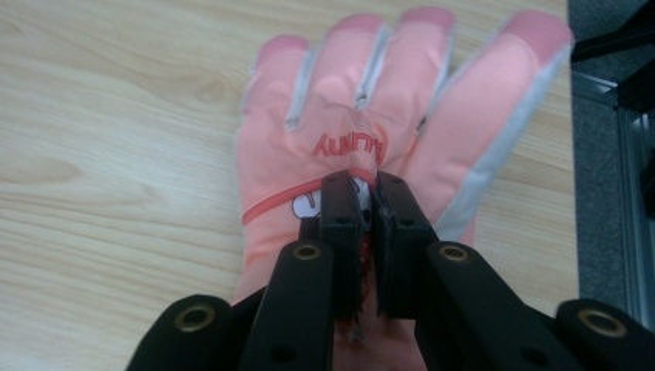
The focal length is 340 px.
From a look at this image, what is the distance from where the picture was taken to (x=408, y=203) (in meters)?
0.087

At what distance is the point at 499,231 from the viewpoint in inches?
6.06

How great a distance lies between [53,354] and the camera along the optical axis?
0.120 metres

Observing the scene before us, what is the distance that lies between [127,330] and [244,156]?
7.8 cm

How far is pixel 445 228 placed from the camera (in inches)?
4.60

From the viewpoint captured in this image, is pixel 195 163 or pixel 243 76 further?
pixel 243 76

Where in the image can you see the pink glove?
[371, 132]

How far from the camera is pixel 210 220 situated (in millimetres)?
144

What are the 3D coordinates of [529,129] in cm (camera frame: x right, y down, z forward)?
(10.8, -3.0, 17.8)

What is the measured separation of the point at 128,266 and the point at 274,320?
10.7 cm

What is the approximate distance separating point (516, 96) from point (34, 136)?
0.201 meters

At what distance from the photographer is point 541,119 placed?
0.181 meters

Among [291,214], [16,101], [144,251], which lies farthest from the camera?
[16,101]

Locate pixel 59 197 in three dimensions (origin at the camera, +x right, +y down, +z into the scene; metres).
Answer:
(-0.114, 0.005, 0.142)

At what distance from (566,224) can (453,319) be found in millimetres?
136

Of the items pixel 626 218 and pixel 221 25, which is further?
pixel 626 218

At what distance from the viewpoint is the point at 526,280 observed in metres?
0.146

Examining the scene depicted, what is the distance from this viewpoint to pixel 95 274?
5.18 inches
